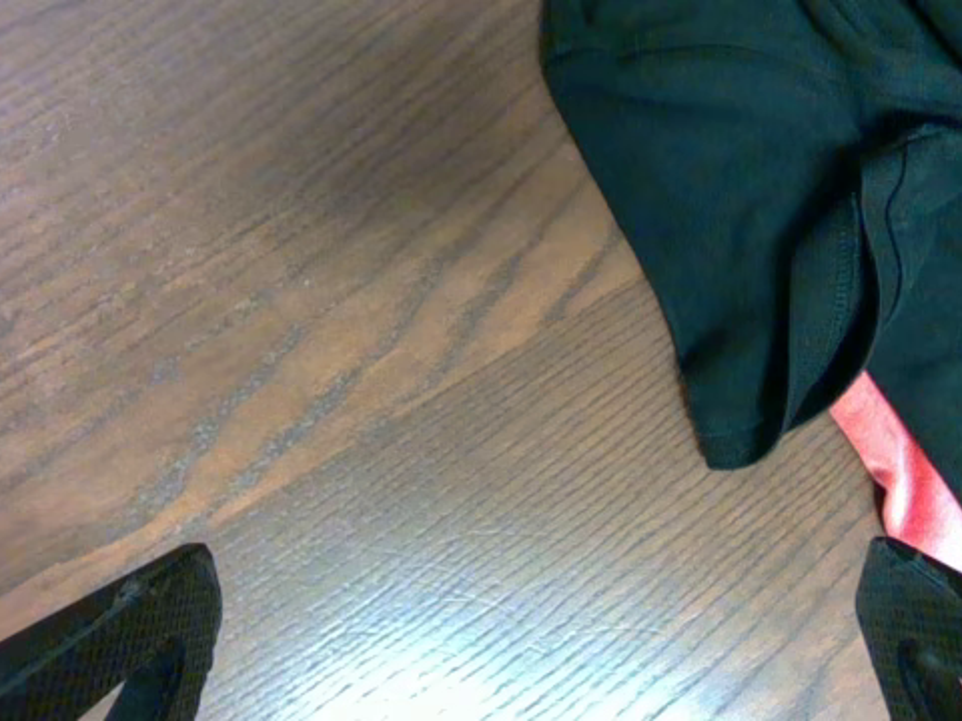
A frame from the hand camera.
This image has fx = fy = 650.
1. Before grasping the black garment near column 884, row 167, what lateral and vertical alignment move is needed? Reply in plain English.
Translate 12.7 cm to the right and 3.7 cm up.
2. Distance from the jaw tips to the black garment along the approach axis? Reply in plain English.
Roughly 17.2 cm.
